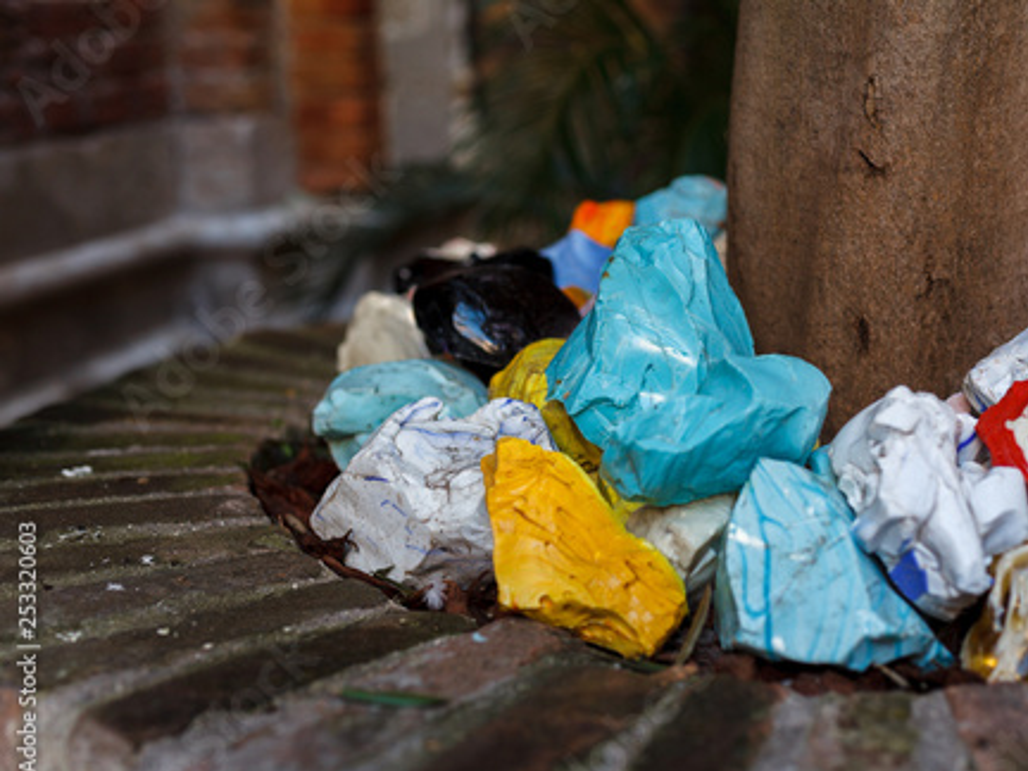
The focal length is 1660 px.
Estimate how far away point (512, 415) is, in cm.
103.6
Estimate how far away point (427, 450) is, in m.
1.011
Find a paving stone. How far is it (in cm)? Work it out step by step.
Pixel: (236, 688)
Endpoints: (70, 750), (460, 617)
Apparent span = √((460 − 70)² + (750 − 617)²) = 412 px
Physical span ≈ 21.0 cm
Distance from the camera = focal length × physical span ÷ apparent span = 1660 × 21.0 ÷ 412 = 84.6 cm
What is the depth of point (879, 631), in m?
0.902
